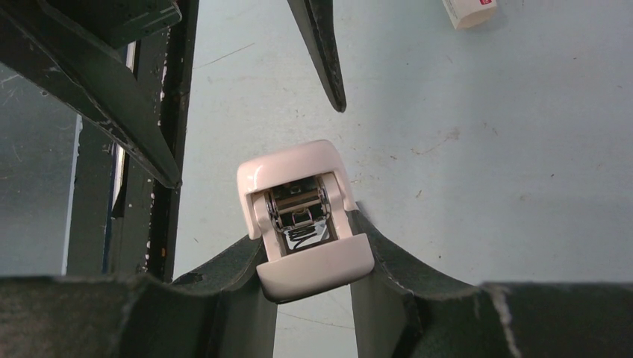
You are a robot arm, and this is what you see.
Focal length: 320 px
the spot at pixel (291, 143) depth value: 307 millimeters
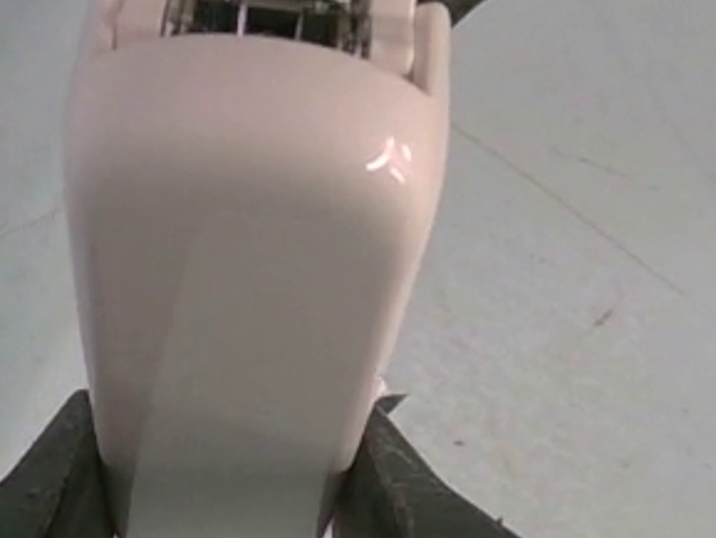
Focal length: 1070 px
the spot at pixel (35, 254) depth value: 204 millimeters
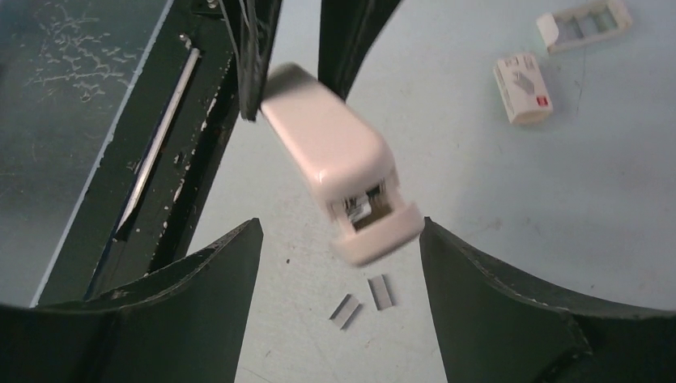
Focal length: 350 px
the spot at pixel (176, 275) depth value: 89 millimeters
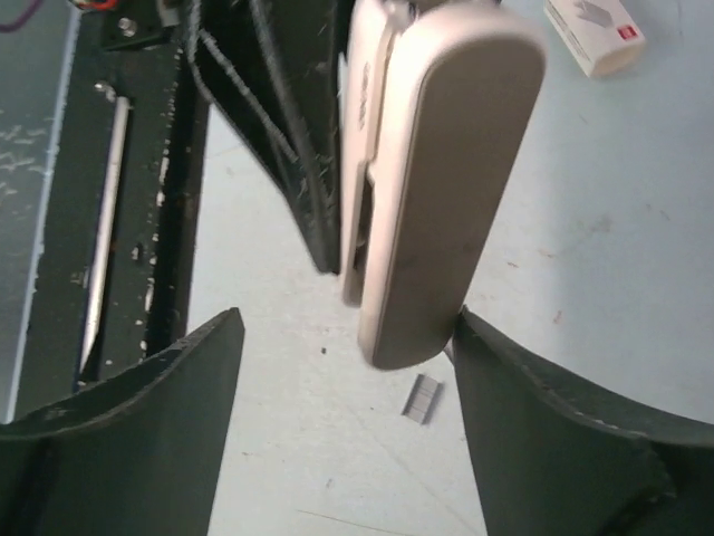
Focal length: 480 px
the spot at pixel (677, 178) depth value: 256 millimeters
